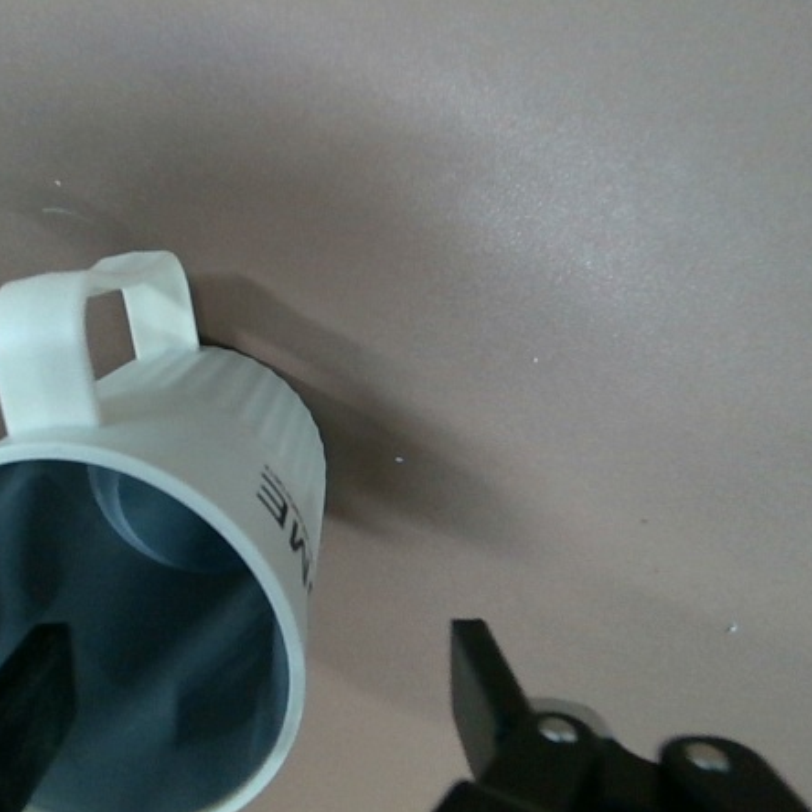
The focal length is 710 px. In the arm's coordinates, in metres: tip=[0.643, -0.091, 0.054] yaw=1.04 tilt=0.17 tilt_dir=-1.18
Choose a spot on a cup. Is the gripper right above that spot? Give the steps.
Cup: at (114, 586)
Where the gripper would land: (263, 637)
Error right in the picture ~ -0.048 m
Error up in the picture ~ -0.006 m, after correcting for the viewing angle (in raw pixels, the point is above the landing spot)
Picture right, in the arm's axes = (cos(yaw), sin(yaw)) = (cos(1.04), sin(1.04)) = (0.506, 0.862)
Picture up, in the arm's axes = (-sin(yaw), cos(yaw)) = (-0.862, 0.506)
Move = error right * picture right + error up * picture up = -0.048 * (0.506, 0.862) + (-0.006) * (-0.862, 0.506) = (-0.019, -0.044) m
New position = tip + move = (0.643, -0.091) + (-0.019, -0.044) = (0.624, -0.135) m
Distance to move = sqrt((-0.019)**2 + (-0.044)**2) = 0.048 m
Lined up (within 0.02 m)? 0.048 >= 0.02, so no
